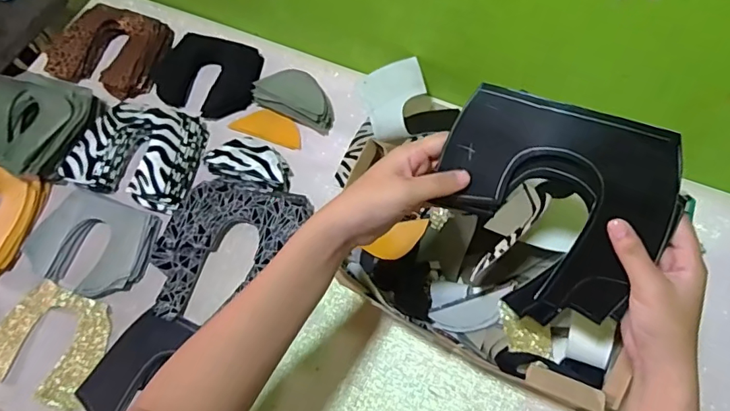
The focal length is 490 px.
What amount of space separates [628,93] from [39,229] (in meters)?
0.769

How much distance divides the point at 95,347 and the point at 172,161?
24.5 cm

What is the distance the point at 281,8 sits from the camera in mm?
720

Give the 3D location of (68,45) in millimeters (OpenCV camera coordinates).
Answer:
(-451, -249, 790)

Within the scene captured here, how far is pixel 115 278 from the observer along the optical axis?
2.155ft

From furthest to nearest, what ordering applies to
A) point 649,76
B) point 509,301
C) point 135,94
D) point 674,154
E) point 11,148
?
point 135,94 → point 11,148 → point 649,76 → point 509,301 → point 674,154

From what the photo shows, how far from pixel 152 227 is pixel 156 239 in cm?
1.6

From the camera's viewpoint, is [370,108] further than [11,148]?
No

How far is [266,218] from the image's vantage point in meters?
0.652

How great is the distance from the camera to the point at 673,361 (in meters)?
0.332

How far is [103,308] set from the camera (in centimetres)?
66.4

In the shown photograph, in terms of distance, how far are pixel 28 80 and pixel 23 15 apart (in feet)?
0.753

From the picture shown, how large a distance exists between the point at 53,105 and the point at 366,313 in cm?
52.9

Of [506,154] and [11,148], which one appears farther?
[11,148]

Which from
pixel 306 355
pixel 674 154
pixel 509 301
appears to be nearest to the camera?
pixel 674 154

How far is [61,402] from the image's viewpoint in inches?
24.89

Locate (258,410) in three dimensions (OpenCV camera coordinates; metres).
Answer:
(-0.119, 0.232, 0.593)

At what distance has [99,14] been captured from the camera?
0.811m

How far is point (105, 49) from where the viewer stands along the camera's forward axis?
81.5cm

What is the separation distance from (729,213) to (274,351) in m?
0.578

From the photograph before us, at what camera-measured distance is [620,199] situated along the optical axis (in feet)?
1.148

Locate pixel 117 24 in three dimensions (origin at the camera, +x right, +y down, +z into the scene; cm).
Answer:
(-38.9, -28.9, 80.7)
